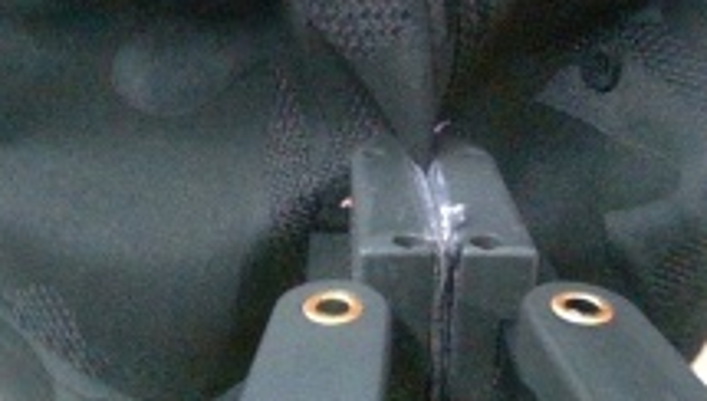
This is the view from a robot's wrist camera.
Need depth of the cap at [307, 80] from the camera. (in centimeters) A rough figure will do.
Approx. 12 cm
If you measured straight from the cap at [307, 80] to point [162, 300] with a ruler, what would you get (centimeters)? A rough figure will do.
Approx. 5 cm
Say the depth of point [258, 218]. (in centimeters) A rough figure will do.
Approx. 13 cm
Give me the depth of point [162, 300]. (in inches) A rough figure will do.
Approx. 5 in
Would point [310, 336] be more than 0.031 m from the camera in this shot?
Yes
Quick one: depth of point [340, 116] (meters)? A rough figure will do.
Approx. 0.12 m
